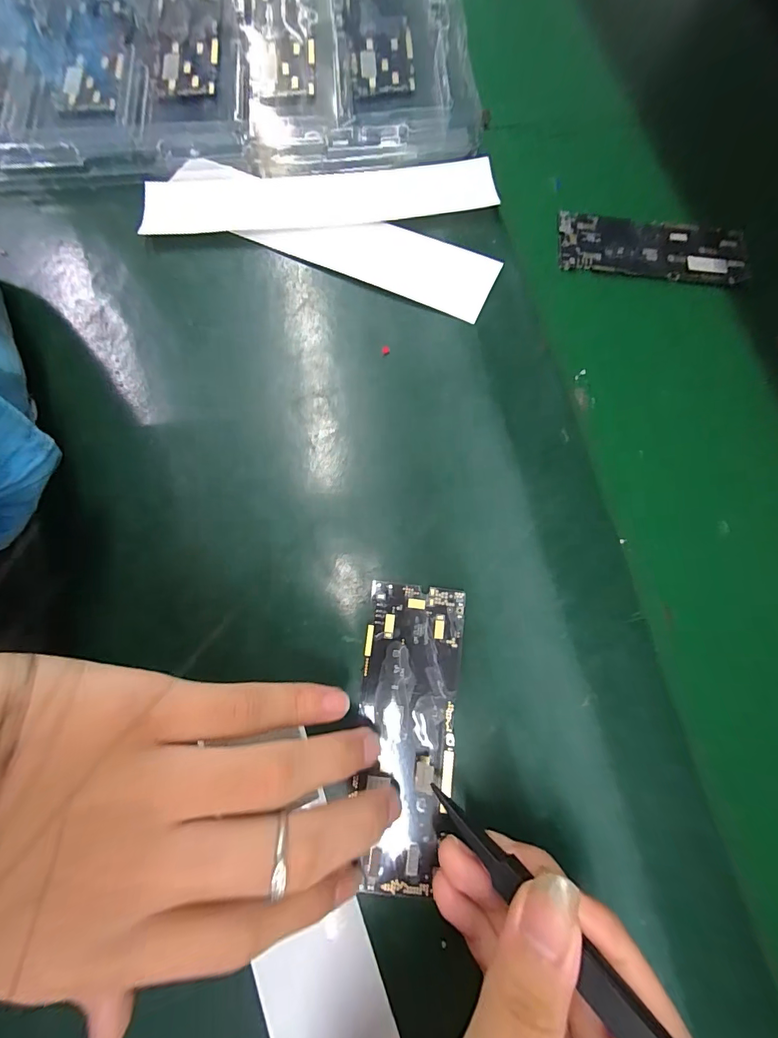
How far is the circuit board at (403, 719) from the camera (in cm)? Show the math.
Edge pixels: (417, 586), (395, 894)
Actual size ≈ 13.7 cm
Size in pixels = √((417 - 395)² + (894 - 586)²) = 309 px
Focal length ≈ 390 px
Distance from the camera = focal length × actual size / size in pixels = 390 × 13.7 / 309 = 17.3 cm
